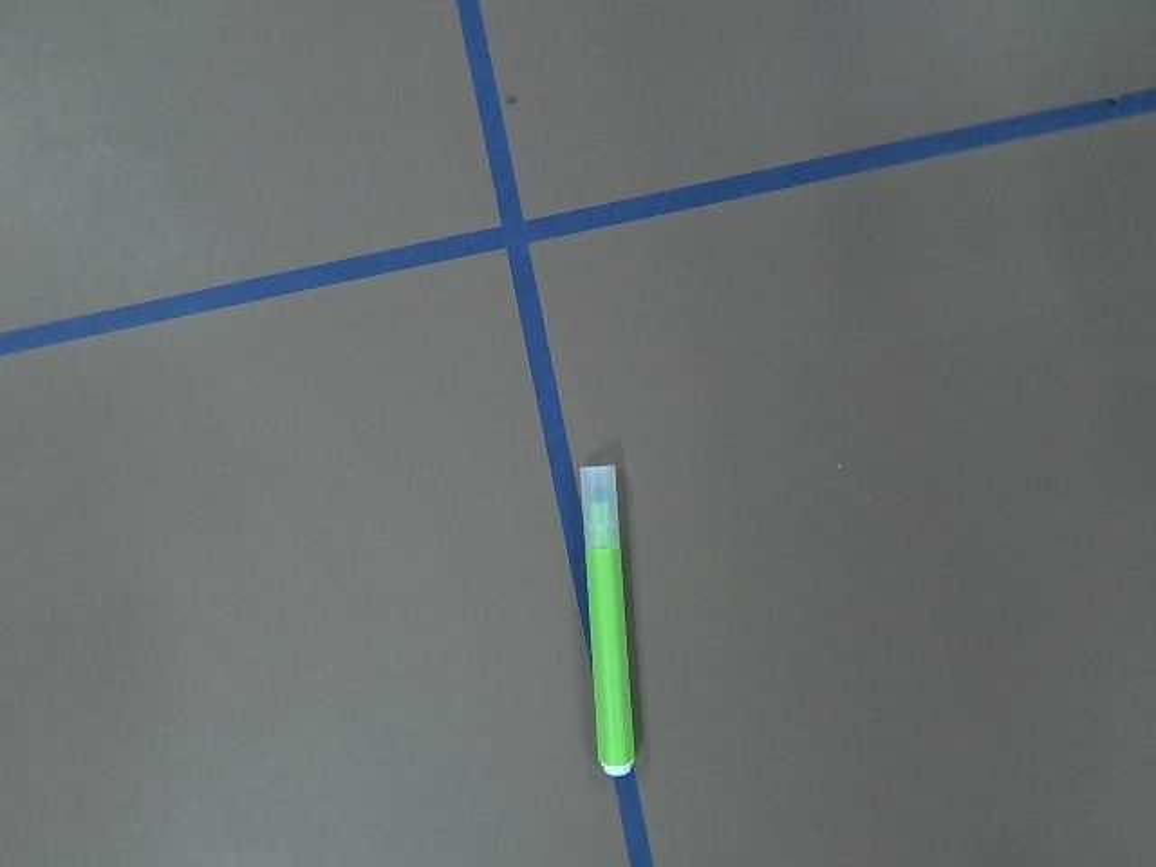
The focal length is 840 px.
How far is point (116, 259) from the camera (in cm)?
38.7
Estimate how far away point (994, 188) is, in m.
0.370
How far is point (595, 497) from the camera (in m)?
0.367
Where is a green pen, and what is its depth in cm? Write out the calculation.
Position in the image: (609, 624)
Endpoints: (597, 467), (618, 775)
Span in the image = √((618 − 597)² + (775 − 467)²) = 309 px
True span ≈ 13.4 cm
Distance from the camera = focal length × true span ÷ span in the image = 840 × 13.4 ÷ 309 = 36.4 cm
